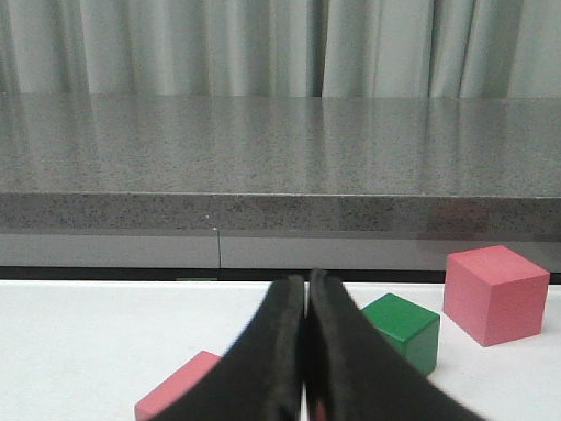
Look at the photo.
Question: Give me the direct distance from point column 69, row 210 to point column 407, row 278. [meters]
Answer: 0.358 m

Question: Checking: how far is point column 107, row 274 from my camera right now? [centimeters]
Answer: About 59.8 cm from the camera.

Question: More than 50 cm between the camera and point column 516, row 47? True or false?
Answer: true

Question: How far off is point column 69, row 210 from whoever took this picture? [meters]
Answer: That's 0.563 m.

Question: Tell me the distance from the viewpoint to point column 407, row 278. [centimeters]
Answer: About 57.3 cm.

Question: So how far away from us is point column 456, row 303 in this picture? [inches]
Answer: The depth is 19.1 in.

